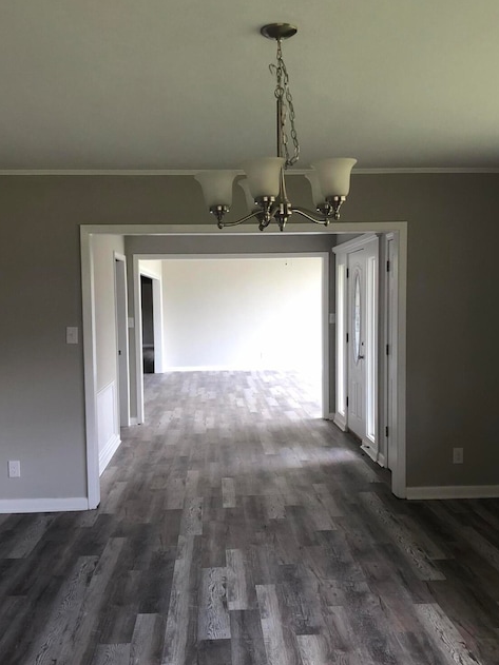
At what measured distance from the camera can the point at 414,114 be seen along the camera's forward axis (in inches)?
132

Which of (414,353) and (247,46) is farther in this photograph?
(414,353)

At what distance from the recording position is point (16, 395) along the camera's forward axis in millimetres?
4694

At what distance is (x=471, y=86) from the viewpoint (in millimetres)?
2933

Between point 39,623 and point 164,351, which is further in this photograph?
point 164,351

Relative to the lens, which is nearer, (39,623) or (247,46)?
(247,46)

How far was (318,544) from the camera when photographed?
3.98 metres

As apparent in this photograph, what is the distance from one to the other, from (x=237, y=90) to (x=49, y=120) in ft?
3.44

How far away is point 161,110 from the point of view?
3.20 m

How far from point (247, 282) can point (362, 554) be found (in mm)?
9968

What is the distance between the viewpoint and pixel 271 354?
44.3 feet

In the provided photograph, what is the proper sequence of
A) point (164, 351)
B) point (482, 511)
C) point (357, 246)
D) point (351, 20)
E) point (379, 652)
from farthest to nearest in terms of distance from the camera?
point (164, 351), point (357, 246), point (482, 511), point (379, 652), point (351, 20)

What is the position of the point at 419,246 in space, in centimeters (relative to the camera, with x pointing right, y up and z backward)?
(123, 62, -479)

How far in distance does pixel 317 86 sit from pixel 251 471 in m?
3.66

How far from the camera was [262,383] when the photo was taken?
11481 millimetres

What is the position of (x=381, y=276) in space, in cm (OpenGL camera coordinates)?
(117, 49, -582)

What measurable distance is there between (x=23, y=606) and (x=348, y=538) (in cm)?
197

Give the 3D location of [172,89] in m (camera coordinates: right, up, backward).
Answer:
(-0.33, 1.04, -2.89)

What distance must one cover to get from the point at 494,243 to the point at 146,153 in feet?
8.38

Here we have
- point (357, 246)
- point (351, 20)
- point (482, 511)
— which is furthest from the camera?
point (357, 246)

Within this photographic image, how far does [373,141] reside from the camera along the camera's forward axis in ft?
12.8

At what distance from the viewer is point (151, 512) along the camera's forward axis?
15.3 ft

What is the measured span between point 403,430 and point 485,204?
174cm
